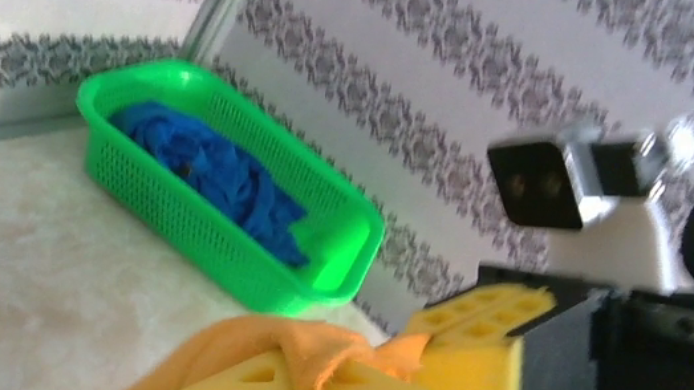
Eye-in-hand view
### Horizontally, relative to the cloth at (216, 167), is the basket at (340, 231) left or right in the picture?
Right.

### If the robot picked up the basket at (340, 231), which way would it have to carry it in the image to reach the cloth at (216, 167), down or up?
Up.

